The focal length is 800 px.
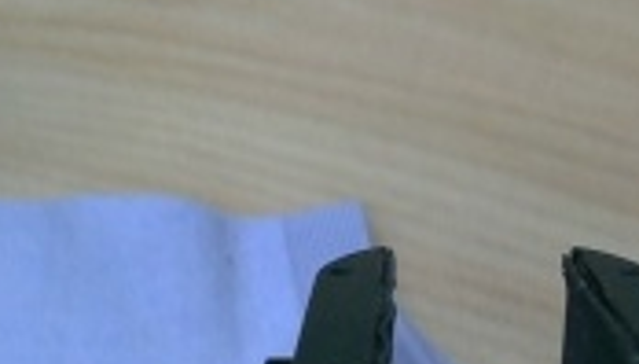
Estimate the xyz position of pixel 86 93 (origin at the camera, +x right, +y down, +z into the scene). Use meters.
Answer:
(-0.056, -0.021, 0.207)

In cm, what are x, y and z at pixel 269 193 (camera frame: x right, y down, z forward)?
(-1.0, 0.3, 18.0)

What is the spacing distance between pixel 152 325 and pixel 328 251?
0.038 meters

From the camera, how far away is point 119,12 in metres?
0.226

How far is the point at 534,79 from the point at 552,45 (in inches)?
0.49

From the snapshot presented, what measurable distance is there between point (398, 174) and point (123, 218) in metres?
0.061

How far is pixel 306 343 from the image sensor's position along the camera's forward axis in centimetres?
7.9

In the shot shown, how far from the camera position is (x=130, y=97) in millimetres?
204

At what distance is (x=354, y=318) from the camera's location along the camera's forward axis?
0.084m

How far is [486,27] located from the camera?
0.205 metres

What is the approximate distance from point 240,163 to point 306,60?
36 millimetres

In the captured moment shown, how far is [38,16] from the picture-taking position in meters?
0.228

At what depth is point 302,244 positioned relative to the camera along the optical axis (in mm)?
168

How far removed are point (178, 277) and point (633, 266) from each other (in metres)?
0.102

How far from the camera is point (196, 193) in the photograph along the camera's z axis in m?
0.182

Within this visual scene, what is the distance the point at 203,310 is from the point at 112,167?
0.047 meters

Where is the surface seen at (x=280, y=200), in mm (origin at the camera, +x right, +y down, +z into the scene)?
(-8, 4, 178)

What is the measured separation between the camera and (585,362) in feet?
0.291
